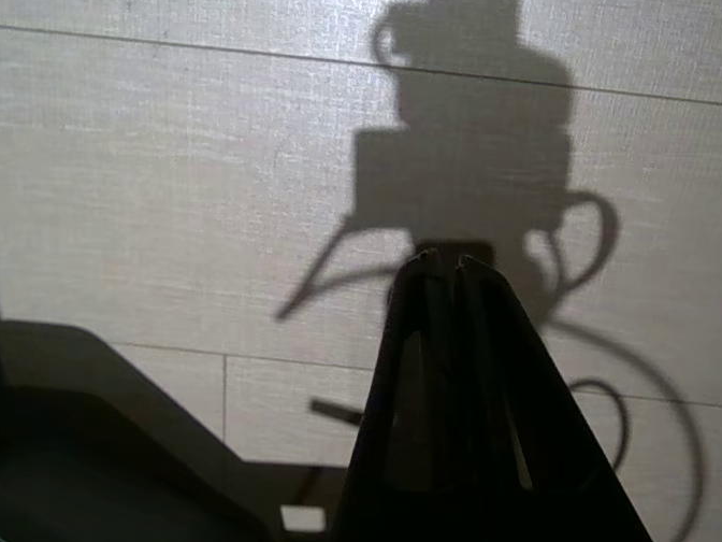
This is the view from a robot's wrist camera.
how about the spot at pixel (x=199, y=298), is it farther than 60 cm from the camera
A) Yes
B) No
B)
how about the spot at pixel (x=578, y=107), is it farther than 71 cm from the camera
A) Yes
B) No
B)
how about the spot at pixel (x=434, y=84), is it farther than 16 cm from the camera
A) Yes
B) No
A)
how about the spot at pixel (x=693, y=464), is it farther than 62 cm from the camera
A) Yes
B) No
B)
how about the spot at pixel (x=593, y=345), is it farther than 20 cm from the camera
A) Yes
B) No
A)
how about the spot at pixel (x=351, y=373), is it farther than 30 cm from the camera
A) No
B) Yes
B)
